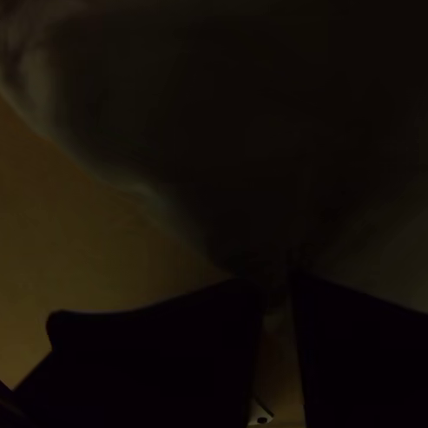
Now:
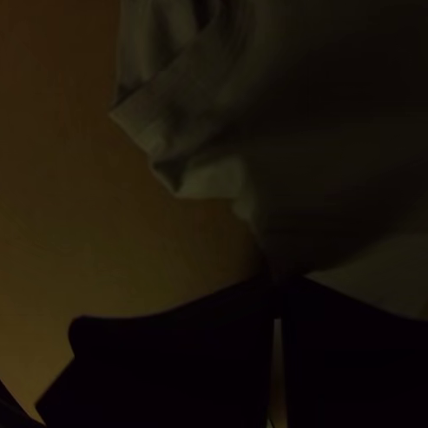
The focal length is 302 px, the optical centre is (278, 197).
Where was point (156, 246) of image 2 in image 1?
[39, 197]
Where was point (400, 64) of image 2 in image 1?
out of view
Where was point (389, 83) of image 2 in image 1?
out of view
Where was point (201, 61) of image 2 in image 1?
out of view
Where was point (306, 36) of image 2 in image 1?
out of view
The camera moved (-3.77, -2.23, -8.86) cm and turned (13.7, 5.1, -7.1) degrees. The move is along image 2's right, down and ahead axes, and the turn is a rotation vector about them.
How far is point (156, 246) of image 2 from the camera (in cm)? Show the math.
Match in image 1: (39, 197)
Lens distortion: too large to triangulate
Depth by eye ~ 18.0 cm
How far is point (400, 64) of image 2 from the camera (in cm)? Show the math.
Match in image 1: out of view, so can't triangulate
Depth by eye ~ 14.4 cm
